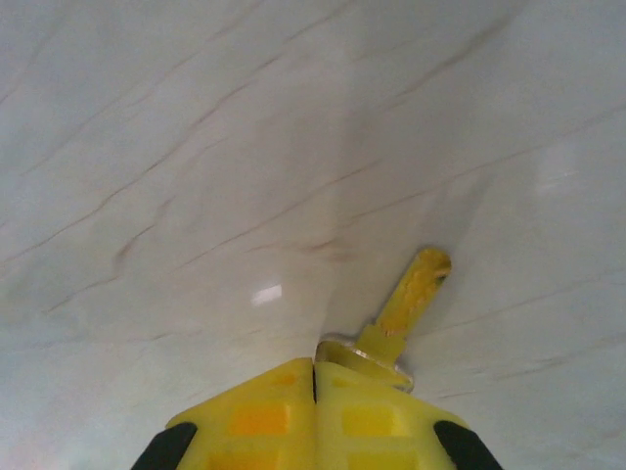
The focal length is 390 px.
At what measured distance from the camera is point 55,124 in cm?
7.5

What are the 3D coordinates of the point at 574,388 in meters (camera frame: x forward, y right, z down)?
(0.085, 0.059, 0.034)

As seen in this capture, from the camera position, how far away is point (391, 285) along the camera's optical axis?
80mm

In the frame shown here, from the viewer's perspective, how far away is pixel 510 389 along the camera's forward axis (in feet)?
0.291

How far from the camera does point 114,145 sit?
0.075 metres

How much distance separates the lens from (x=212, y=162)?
0.073 meters

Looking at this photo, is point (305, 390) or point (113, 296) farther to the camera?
point (113, 296)

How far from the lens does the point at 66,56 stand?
0.221 ft

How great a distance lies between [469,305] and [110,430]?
13.6 cm

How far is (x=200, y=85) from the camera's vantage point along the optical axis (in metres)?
0.065

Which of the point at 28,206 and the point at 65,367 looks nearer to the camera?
the point at 28,206

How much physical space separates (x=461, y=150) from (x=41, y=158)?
0.083 meters

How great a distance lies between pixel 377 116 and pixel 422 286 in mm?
35

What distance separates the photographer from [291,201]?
0.074m

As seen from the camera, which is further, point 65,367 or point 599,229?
point 65,367

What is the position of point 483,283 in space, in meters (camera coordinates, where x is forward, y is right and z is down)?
(0.075, 0.034, 0.009)
